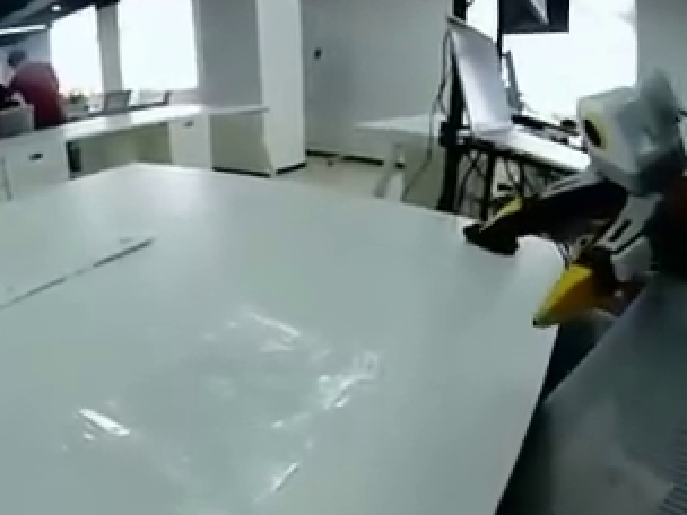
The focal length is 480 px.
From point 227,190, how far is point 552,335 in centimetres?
75.0

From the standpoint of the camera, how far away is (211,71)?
465.6 cm

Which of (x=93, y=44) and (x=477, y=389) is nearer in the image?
(x=477, y=389)

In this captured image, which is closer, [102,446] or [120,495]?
[120,495]

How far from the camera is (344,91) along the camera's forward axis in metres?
5.20

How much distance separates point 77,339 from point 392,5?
5162mm

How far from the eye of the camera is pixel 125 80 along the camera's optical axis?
19.975ft

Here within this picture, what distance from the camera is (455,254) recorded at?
2.407 feet

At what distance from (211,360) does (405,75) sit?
16.234 feet

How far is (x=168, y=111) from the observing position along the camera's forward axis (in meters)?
3.65

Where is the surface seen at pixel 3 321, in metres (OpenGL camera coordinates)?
(-0.397, -0.065, -0.457)

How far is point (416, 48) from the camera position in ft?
15.44

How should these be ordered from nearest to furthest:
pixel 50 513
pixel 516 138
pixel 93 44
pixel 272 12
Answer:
pixel 50 513 < pixel 516 138 < pixel 272 12 < pixel 93 44

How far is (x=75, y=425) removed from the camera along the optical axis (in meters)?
0.32

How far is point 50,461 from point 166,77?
6.35 metres

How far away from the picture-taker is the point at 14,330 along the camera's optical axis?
0.44 meters

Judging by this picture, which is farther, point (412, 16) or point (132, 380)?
point (412, 16)

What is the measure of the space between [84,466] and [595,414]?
38.6cm

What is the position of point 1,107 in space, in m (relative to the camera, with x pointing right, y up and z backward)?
(-3.032, 1.574, -3.480)

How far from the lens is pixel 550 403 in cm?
39.2

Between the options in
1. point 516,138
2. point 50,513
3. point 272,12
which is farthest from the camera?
point 272,12

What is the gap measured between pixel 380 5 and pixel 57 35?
5.11 metres

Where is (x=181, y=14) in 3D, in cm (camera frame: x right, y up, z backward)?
(-183.7, 321.3, -536.2)
